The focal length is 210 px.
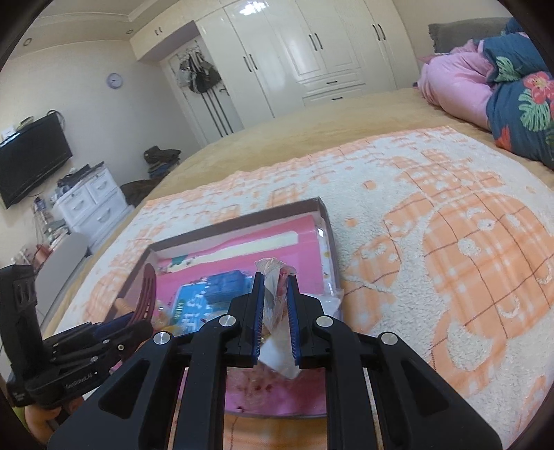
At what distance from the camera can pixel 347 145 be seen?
1.518ft

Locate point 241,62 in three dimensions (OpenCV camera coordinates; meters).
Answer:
(-0.390, -1.940, 1.932)

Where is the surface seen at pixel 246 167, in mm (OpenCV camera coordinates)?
(-83, -173, 594)

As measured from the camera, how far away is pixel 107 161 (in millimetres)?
1542

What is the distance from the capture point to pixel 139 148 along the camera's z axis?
197.7 centimetres

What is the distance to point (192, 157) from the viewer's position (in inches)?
51.21

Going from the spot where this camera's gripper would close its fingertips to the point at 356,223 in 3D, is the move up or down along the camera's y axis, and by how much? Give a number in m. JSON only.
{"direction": "up", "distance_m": 0.042}

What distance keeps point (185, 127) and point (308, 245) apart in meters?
3.386

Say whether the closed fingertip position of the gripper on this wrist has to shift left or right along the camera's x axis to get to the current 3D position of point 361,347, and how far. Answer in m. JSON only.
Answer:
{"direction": "right", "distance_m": 0.031}

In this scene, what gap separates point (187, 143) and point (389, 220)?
3.290 metres

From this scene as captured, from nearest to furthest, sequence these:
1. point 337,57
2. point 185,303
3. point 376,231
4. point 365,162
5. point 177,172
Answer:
point 376,231, point 185,303, point 365,162, point 177,172, point 337,57

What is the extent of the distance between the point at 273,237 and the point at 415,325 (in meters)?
0.199

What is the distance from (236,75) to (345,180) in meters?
2.506

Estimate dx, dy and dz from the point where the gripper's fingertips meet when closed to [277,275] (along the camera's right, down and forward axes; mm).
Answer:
(1, -5, 6)

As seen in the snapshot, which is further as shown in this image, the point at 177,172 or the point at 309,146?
the point at 177,172

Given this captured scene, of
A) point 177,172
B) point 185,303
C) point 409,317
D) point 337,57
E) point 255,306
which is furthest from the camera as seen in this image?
point 337,57

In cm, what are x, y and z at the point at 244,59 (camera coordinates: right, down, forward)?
(-35.5, -196.6, 190.2)

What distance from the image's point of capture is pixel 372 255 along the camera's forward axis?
19.5 cm

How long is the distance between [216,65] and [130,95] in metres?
1.144

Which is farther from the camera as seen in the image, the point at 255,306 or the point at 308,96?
the point at 308,96

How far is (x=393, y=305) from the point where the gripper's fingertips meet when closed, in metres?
0.101

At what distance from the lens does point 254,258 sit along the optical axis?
262mm

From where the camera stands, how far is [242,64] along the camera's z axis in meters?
1.941

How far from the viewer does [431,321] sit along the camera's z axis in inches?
4.67

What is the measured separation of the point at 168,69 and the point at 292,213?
144.10 inches

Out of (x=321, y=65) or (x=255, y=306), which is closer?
(x=255, y=306)

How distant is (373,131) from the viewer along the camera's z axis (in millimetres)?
505
